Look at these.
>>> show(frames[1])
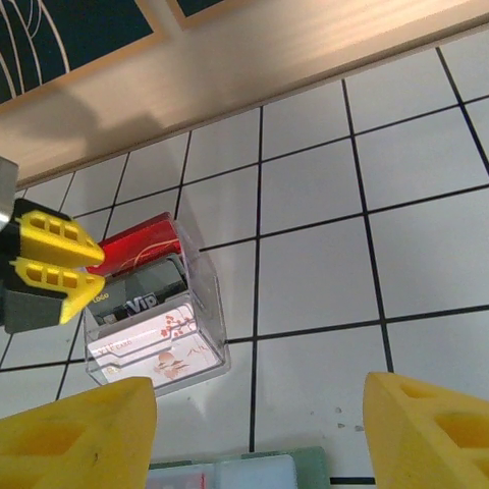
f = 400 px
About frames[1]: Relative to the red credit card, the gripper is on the right.
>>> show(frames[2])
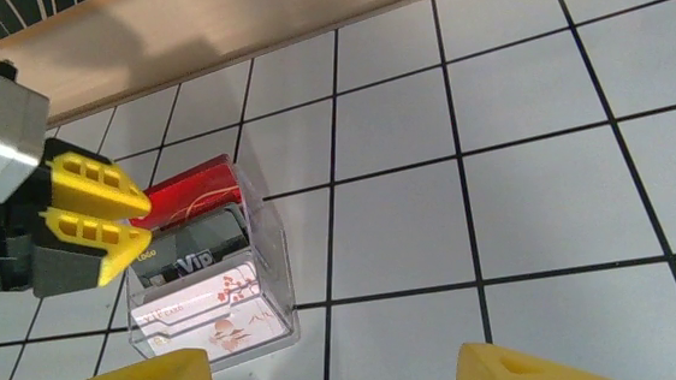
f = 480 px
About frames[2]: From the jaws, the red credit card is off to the left as seen in the photo.
